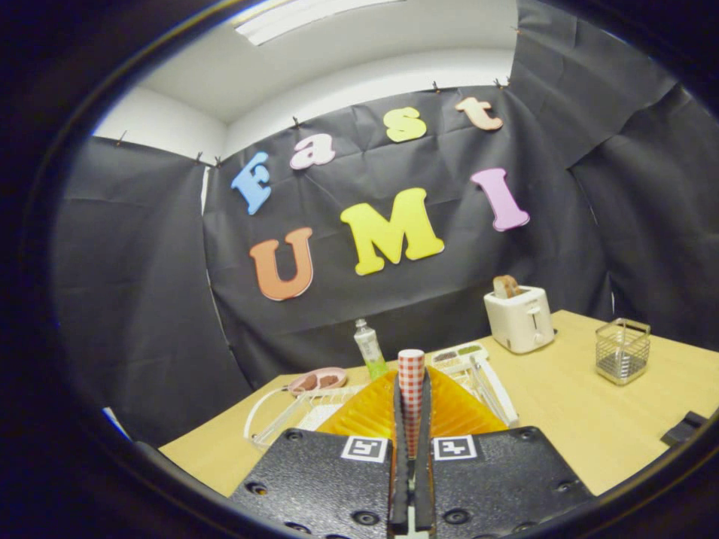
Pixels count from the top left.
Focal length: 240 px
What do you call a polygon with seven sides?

A heptagon

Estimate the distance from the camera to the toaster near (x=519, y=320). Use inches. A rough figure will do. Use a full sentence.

The camera is separated from the toaster near (x=519, y=320) by 19in.

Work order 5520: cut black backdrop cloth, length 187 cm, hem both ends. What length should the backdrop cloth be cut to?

The cloth should be cut to a length of 187 cm.

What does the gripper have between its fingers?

A red and white checked object

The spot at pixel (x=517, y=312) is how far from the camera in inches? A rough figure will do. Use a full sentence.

From where the picture was taken, the spot at pixel (x=517, y=312) is about 19in away.

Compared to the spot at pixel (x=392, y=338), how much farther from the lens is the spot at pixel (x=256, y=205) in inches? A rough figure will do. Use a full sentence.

The depth gap between the spot at pixel (x=392, y=338) and the farther spot at pixel (x=256, y=205) is 7in.

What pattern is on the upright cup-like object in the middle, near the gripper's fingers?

Red and white checks

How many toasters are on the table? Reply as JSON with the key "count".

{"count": 1}

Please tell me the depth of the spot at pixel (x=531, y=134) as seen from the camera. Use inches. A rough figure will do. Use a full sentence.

The spot at pixel (x=531, y=134) has a depth from the camera of 29in.

